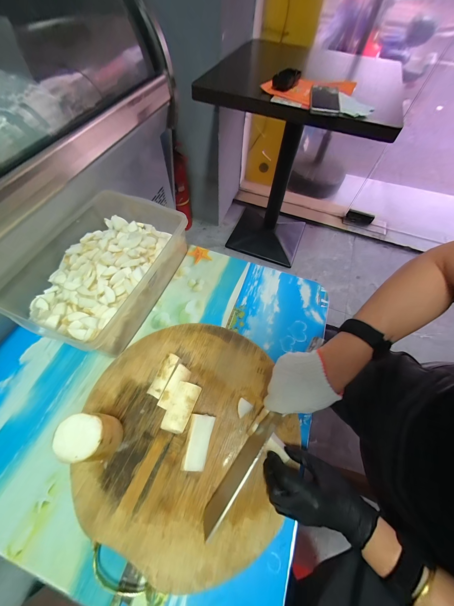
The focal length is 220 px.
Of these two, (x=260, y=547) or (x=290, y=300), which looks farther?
(x=290, y=300)

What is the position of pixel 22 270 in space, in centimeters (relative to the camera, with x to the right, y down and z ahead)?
(-44.2, -7.1, 46.9)

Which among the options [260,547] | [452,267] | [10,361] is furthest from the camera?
[10,361]

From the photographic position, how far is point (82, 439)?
11.70 inches

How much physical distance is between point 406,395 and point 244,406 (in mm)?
322

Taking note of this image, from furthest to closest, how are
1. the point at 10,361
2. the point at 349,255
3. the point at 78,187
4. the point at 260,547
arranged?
the point at 349,255, the point at 78,187, the point at 10,361, the point at 260,547

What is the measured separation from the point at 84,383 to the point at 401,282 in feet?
1.954

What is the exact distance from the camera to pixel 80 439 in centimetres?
29.6

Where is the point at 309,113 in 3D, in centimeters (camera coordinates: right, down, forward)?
(21.7, -50.2, 57.4)

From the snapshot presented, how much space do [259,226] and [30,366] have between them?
124.9 cm

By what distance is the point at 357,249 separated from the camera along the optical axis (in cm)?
132.3

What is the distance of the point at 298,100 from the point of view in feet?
1.982

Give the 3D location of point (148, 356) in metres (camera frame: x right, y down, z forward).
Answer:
(-0.160, 0.108, 0.441)

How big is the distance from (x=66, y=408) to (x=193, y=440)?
26.3 centimetres

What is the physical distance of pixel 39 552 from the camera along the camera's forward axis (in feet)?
1.071

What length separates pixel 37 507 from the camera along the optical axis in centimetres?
35.3

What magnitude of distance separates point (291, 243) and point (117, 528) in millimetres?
1282

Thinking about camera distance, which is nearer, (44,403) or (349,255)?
(44,403)

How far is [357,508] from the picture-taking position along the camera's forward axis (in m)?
0.296

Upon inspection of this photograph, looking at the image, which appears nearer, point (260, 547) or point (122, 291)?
point (260, 547)

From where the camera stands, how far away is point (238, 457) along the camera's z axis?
37.0 cm

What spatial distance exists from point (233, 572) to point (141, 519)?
0.150 metres

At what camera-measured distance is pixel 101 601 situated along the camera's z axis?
0.307 m
